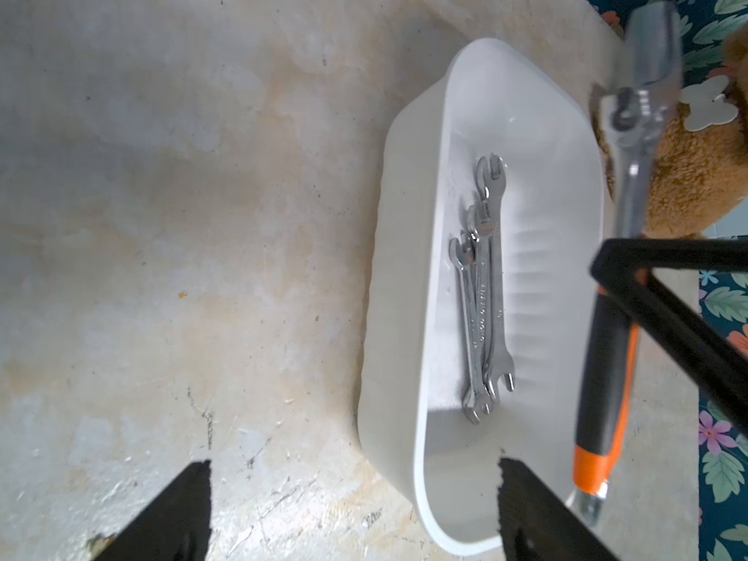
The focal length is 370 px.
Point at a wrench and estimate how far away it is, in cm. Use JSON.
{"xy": [490, 175], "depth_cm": 27.7}
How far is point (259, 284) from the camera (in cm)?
18.5
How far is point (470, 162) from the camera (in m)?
0.271
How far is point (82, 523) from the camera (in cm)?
14.3
